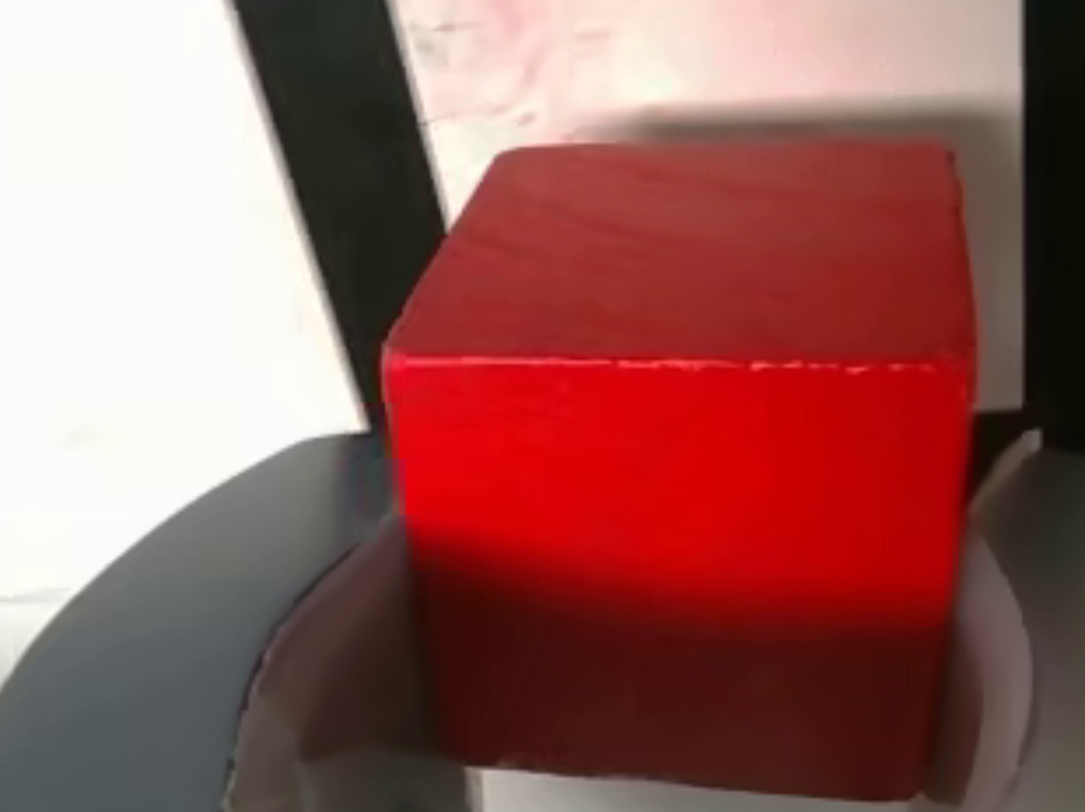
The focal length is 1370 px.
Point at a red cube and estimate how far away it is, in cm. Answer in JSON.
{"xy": [684, 362], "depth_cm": 9.2}
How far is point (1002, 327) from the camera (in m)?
0.15
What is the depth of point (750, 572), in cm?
9.9
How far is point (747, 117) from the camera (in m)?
0.14
